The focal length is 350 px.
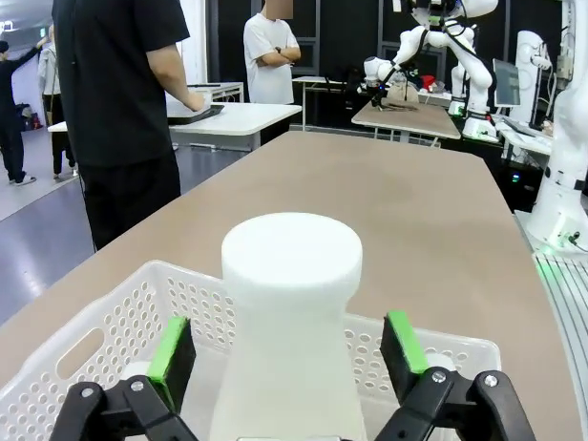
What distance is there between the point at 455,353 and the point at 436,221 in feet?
1.15

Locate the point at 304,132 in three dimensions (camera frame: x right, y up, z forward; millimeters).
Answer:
(34, 272, 1042)

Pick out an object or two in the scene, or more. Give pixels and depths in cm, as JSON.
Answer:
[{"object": "translucent white plastic conical flask", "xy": [288, 325], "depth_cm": 11.2}]

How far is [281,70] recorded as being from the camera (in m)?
2.42

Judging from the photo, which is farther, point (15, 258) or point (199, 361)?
point (15, 258)

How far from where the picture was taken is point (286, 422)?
127 mm

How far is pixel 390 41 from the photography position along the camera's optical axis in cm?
395.4

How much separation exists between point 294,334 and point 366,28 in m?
4.72

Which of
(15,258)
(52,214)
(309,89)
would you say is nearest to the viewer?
(15,258)

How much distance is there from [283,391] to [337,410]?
31 millimetres

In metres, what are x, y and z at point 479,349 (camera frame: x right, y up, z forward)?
(0.127, -0.087, 0.200)

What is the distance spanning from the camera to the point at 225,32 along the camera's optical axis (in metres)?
4.99

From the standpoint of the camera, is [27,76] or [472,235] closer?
[472,235]

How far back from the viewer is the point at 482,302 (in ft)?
1.15

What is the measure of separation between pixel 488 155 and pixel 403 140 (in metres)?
0.51

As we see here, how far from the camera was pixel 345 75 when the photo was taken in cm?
404.2

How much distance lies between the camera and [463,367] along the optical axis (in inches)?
8.19

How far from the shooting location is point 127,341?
25.1 centimetres
